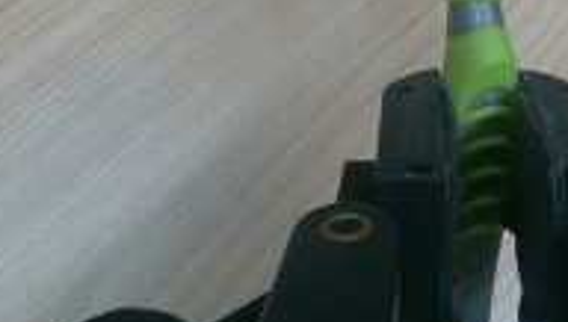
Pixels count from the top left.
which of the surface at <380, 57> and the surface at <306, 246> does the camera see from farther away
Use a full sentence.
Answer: Of the surface at <380, 57> and the surface at <306, 246>, the camera is farther from the surface at <380, 57>.
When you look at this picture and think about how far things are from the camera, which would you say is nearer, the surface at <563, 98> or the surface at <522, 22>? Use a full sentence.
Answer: Depth-wise, of the surface at <563, 98> and the surface at <522, 22>, the nearer is the surface at <563, 98>.
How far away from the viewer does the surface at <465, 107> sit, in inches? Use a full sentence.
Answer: From the viewpoint of this photo, the surface at <465, 107> is 3.8 in away.
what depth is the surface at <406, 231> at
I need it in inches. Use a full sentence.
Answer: In this image, the depth of the surface at <406, 231> is roughly 3.1 in.
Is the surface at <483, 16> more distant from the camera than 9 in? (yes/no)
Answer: no
